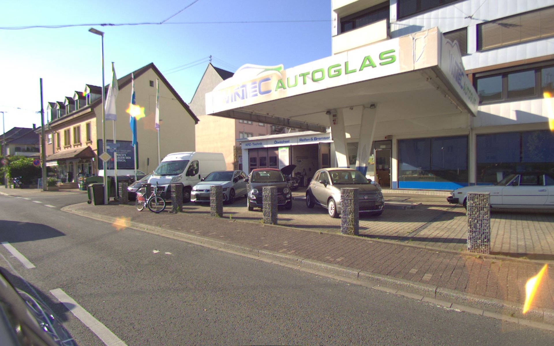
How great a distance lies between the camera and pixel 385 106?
12.1m

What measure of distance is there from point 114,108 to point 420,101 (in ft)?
50.1

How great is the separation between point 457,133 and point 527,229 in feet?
30.6

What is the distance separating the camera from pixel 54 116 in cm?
3800

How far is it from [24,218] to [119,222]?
4364 millimetres

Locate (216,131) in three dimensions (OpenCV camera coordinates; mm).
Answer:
(-8448, -5919, 43518)

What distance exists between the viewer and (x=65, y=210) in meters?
13.4

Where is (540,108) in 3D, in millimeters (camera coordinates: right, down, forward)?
(11195, -2568, 12025)

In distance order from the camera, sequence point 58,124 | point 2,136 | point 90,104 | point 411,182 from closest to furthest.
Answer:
point 411,182 < point 90,104 < point 58,124 < point 2,136

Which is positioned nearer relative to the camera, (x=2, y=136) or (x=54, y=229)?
(x=54, y=229)

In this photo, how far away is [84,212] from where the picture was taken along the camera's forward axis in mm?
11807

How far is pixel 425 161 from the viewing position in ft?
51.1

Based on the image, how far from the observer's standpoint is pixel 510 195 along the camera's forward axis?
8.25m

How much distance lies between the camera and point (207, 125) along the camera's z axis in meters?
44.8

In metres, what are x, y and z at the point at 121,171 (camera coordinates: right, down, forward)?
(-13.45, -0.06, 25.64)

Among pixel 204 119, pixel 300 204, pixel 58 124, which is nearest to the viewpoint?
pixel 300 204

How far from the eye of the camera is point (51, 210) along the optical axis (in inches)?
535

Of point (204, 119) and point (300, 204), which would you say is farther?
point (204, 119)

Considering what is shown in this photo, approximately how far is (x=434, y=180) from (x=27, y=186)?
41.5 metres

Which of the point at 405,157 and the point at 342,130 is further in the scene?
the point at 405,157

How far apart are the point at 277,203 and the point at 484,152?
11942mm

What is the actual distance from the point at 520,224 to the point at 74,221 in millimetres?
13526

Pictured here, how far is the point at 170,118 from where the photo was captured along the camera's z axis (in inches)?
1317
